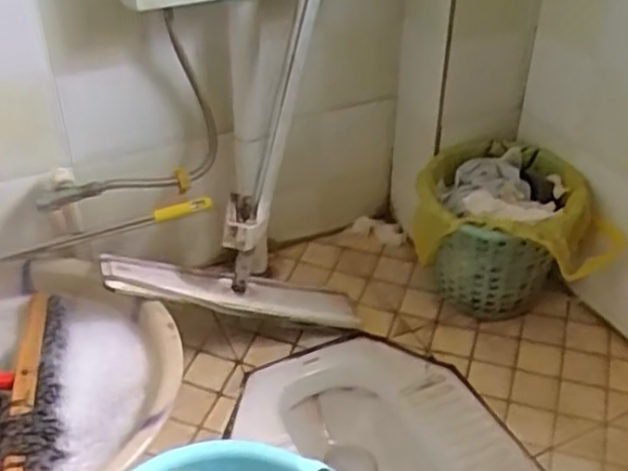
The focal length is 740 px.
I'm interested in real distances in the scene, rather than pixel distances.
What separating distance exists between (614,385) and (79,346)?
2.759 feet

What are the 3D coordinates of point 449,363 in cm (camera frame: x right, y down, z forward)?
(22.4, 21.3, 123.2)

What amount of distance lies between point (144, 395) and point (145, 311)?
0.466 ft

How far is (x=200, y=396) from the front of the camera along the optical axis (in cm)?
119.1

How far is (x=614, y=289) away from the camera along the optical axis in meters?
1.32

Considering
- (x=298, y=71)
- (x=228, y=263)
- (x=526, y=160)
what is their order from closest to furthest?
(x=298, y=71) < (x=526, y=160) < (x=228, y=263)

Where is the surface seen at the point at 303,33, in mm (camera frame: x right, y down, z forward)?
(-17, -314, 1152)

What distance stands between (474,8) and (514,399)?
0.66 meters

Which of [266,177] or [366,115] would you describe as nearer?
[266,177]

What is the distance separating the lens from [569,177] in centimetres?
127.5

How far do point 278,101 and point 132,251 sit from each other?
1.207 ft

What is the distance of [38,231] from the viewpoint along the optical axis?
3.768ft

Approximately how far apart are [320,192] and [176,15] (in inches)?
19.08

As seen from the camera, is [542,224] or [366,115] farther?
[366,115]

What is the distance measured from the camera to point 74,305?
1.16m

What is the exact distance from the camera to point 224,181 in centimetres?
123.9

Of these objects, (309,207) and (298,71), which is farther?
(309,207)

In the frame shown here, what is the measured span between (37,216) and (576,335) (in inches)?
36.29

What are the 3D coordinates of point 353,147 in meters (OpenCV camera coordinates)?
(0.075, -0.167, 1.405)

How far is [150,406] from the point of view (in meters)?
0.98

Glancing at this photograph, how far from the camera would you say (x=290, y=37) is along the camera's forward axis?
45.92 inches

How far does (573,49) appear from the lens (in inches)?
51.42

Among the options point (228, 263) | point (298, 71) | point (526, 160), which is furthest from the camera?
point (228, 263)
